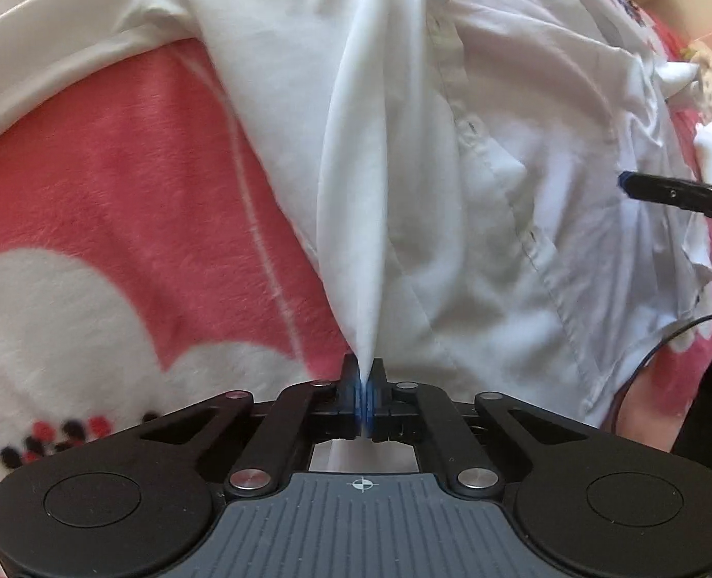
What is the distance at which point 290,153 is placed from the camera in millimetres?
130

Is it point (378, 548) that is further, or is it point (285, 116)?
point (285, 116)

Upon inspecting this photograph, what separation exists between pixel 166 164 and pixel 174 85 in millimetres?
38

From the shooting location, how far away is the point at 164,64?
0.138 m

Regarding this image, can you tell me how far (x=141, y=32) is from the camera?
0.115 metres

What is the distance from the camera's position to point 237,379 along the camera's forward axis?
15.3 cm

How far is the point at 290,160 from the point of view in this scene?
0.130m

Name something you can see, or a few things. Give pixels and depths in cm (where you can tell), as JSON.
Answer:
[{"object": "white shirt", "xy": [492, 155]}, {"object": "pink blanket", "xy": [121, 186], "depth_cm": 13.5}]

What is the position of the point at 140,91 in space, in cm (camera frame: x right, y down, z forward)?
(-9.6, -8.6, 13.5)

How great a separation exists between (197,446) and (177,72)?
0.157 meters

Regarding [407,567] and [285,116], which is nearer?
[407,567]

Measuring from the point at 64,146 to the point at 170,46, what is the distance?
0.067 meters

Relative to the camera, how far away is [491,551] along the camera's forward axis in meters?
0.043

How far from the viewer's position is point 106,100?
0.422ft

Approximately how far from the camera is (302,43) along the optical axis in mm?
127

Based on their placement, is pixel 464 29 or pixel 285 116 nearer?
pixel 285 116

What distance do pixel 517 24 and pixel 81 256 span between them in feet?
0.924

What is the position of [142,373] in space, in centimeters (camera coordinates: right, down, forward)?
(-8.8, 3.5, 13.9)
